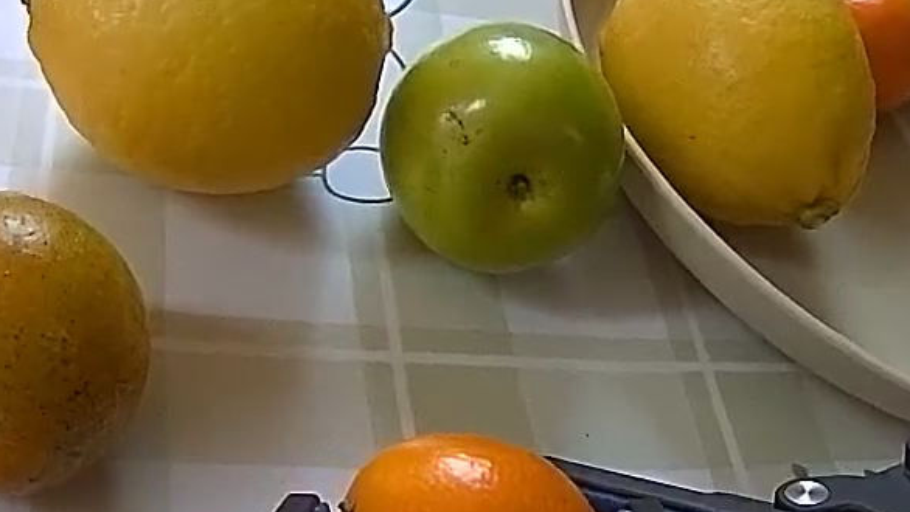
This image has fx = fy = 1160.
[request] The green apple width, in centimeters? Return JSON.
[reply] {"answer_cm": 4.3}
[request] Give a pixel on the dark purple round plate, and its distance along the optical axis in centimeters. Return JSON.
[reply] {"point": null, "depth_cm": null}
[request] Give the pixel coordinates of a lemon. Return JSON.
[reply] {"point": [211, 42]}
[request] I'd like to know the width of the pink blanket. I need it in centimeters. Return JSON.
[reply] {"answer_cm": null}
